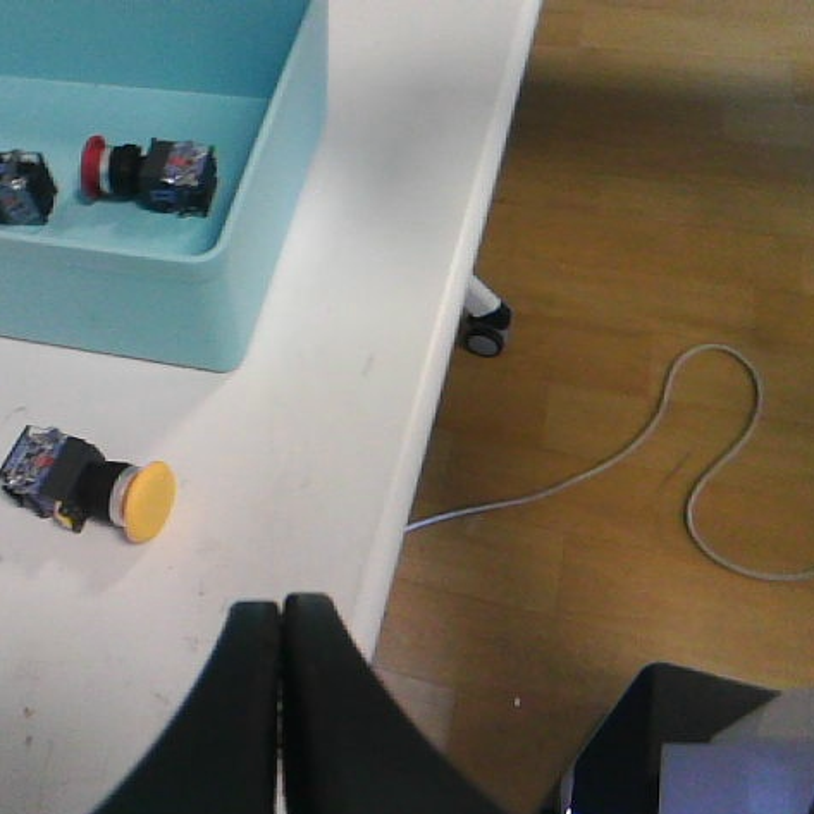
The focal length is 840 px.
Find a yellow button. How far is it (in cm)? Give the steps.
Location: (150, 494)
Edges: (133, 539), (163, 464)
Apparent size = sqrt((163 - 133)^2 + (539 - 464)^2) = 81 px
Physical size ≈ 3.7 cm
Distance from the camera = focal length * physical size / apparent size = 840 * 3.7 / 81 = 38.4 cm
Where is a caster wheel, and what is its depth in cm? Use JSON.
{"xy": [486, 331], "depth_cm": 137.5}
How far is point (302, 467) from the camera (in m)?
0.418
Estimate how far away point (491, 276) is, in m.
1.502
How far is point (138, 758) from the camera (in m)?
0.351
